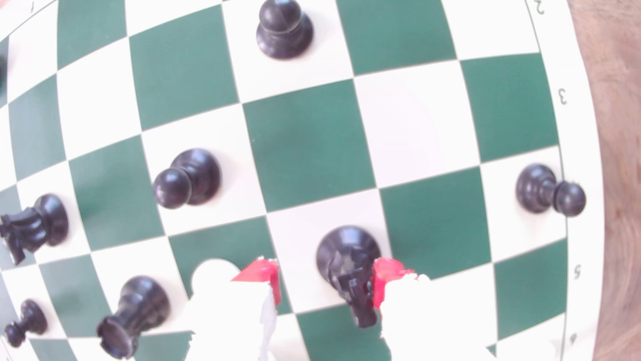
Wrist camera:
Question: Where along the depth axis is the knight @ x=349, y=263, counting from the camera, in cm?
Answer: 12.4 cm

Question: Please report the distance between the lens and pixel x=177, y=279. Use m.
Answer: 0.137 m

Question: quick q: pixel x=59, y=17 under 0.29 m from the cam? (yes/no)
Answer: yes

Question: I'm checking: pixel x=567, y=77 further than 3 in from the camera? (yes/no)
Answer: yes

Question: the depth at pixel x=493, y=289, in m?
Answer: 0.146 m

